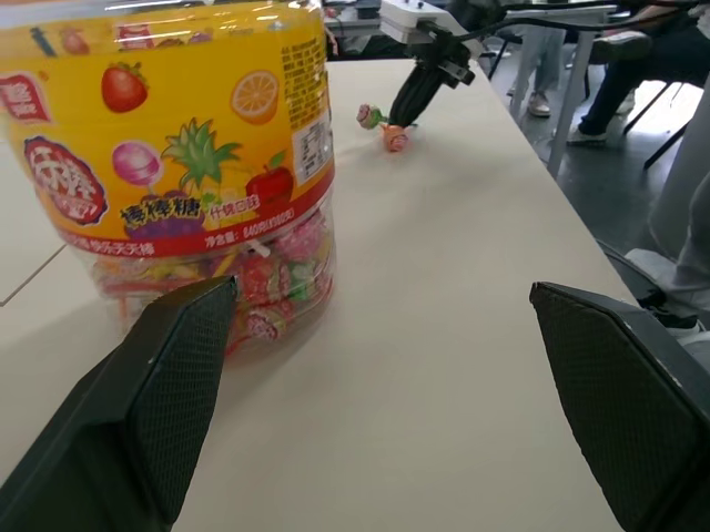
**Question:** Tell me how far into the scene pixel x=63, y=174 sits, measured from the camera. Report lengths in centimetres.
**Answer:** About 14.1 centimetres from the camera.

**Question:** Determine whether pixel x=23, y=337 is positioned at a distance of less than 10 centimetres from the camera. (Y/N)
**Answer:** N

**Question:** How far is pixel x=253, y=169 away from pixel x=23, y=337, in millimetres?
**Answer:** Somewhere around 193 millimetres.

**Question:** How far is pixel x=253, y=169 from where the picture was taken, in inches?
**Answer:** 6.3 inches, roughly.

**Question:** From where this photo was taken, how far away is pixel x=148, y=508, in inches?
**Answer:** The camera is 2.5 inches from pixel x=148, y=508.

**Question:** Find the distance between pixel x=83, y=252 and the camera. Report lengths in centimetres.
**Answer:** Its depth is about 16.4 centimetres.

